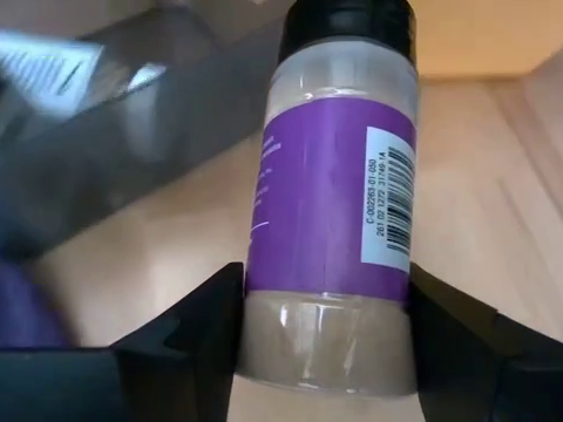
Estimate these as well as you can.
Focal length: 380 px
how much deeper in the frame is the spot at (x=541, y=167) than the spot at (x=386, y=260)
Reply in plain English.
The spot at (x=541, y=167) sits deeper in the scene than the spot at (x=386, y=260), by 156 mm.
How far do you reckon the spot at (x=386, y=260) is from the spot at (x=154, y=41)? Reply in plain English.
A straight line from the spot at (x=386, y=260) to the spot at (x=154, y=41) would be 234 mm long.
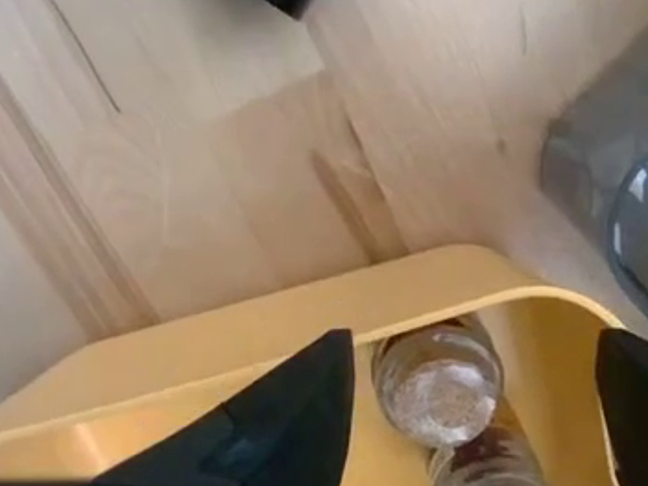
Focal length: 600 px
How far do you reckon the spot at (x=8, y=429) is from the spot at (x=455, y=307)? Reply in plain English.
A straight line from the spot at (x=8, y=429) to the spot at (x=455, y=307) would be 109 mm long.
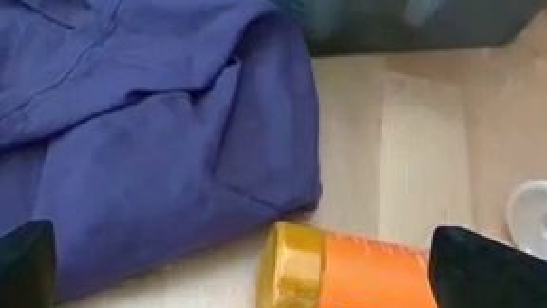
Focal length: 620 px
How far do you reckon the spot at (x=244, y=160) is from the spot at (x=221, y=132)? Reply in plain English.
A straight line from the spot at (x=244, y=160) to the spot at (x=221, y=132) would be 18 mm long.
